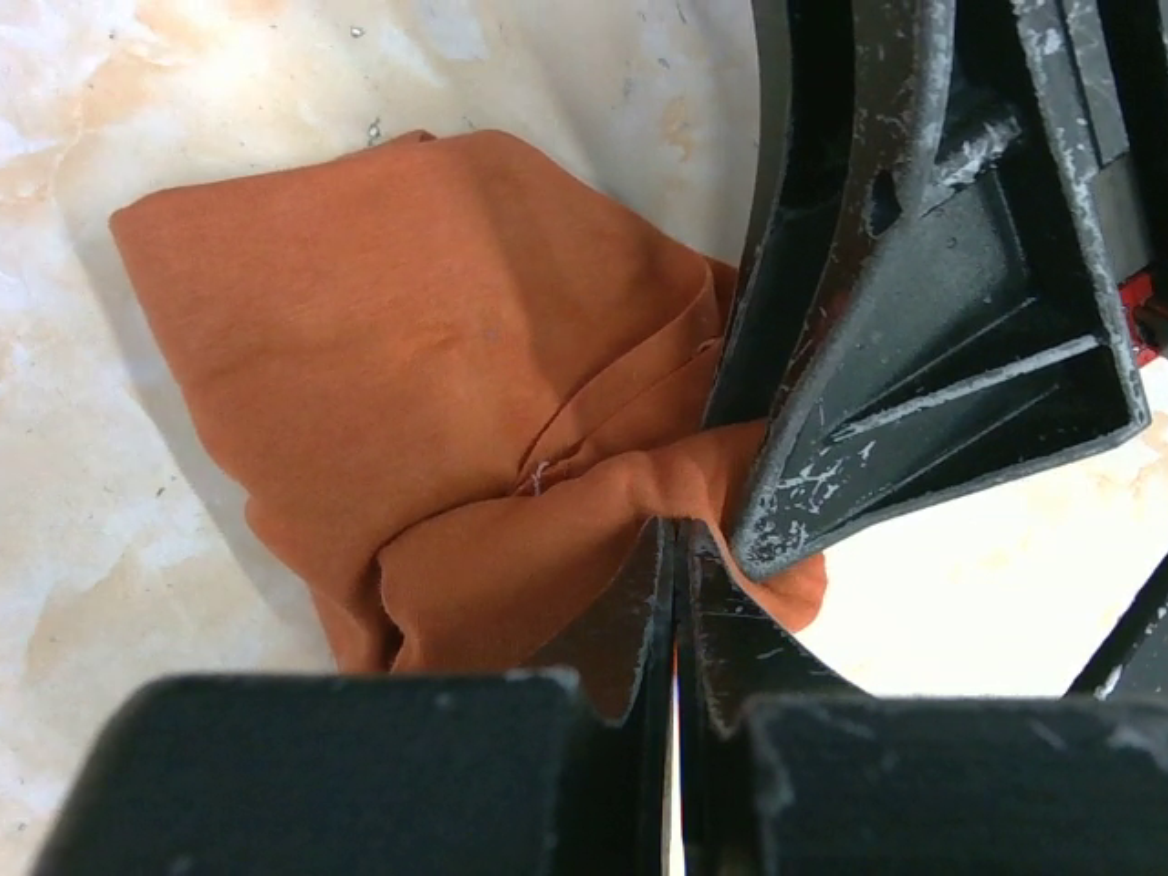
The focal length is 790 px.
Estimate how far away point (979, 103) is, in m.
0.112
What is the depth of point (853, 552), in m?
0.210
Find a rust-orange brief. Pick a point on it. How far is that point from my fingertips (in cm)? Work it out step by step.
Where the fingertips would meet: pixel (675, 541), depth ~ 14.9 cm
Rust-orange brief: pixel (380, 349), depth ~ 14.3 cm
Ahead = object depth - fingertip depth = 14.3 - 14.9 = -0.6 cm
Right of the fingertips ~ -5.4 cm
Down from the fingertips ~ -3.5 cm
Distance = sqrt(ahead**2 + right**2 + down**2) = sqrt((-0.6)**2 + (-5.4)**2 + (-3.5)**2) = 6.5 cm
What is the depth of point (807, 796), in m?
0.031
